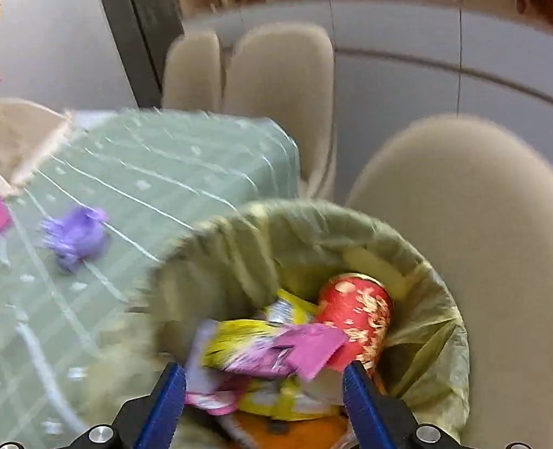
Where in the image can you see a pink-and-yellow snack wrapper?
(285,350)

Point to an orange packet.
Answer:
[296, 436]

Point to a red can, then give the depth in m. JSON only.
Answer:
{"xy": [358, 312], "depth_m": 0.211}

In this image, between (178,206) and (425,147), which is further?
(178,206)

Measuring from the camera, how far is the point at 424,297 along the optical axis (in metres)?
0.21

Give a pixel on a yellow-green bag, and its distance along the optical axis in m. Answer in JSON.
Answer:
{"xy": [437, 301], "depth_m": 0.201}

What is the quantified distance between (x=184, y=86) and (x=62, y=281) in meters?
1.15

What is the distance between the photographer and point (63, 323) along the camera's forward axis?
252 mm

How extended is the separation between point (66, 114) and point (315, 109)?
2.290ft

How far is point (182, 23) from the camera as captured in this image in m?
1.39

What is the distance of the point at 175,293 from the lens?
8.78 inches

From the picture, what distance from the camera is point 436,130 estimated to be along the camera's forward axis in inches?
10.52

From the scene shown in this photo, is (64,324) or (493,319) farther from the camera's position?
(64,324)

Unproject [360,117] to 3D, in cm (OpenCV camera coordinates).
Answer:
(29.3, -38.8, 112.0)

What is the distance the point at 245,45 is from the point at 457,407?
1041mm

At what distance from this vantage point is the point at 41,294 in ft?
0.94

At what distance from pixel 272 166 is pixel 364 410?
0.36 meters

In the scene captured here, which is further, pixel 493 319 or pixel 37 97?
pixel 37 97

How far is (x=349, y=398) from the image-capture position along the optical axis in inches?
3.92

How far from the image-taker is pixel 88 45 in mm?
1749

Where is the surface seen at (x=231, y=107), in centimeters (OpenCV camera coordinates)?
(-14.1, -38.5, 103.4)
